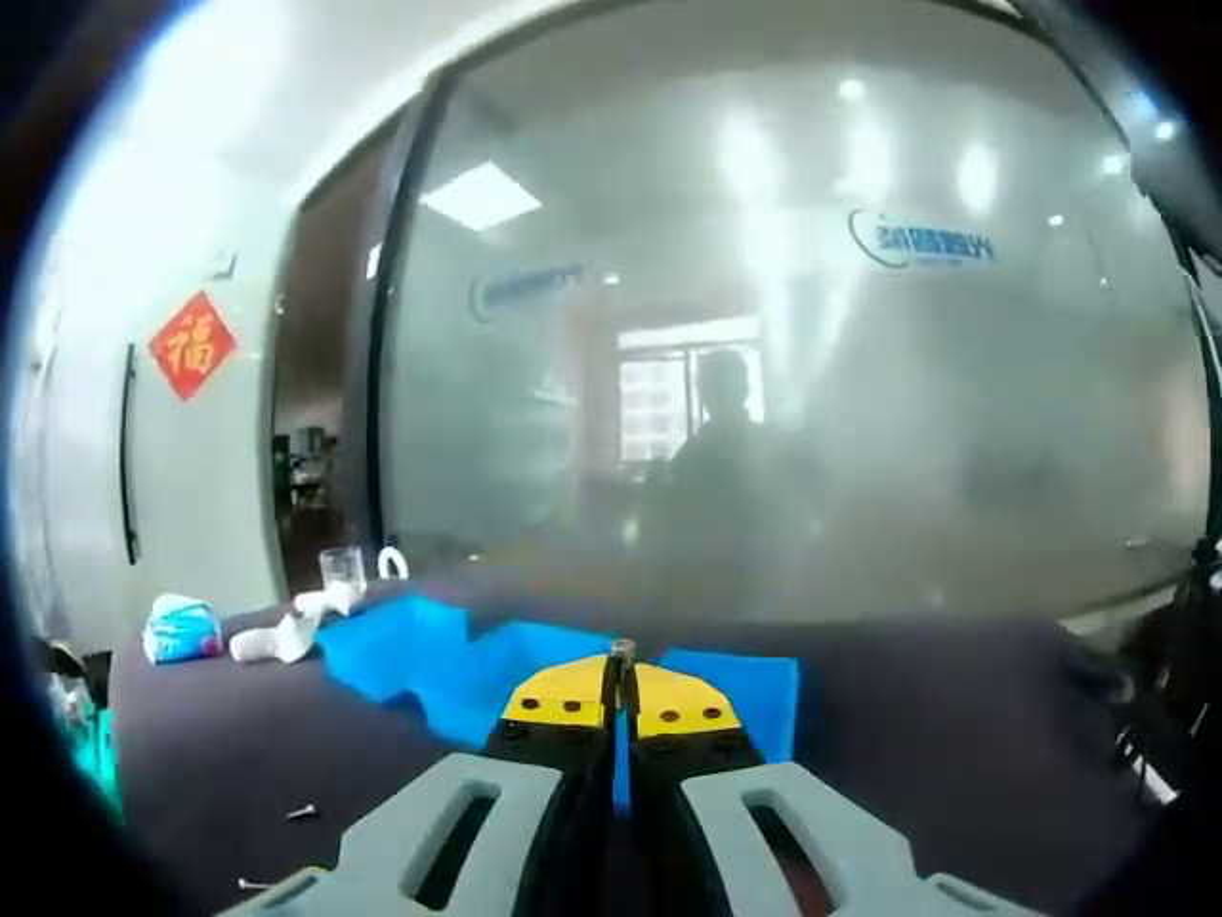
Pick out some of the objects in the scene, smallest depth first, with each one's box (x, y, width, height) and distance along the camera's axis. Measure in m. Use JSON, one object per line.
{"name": "blue plastic bin", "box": [412, 621, 199, 126], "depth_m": 0.308}
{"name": "blue plastic bin", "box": [317, 594, 151, 109], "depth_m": 0.392}
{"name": "clear glass cup", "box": [319, 546, 48, 54], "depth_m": 0.554}
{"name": "white tape roll", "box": [376, 546, 33, 35], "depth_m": 0.742}

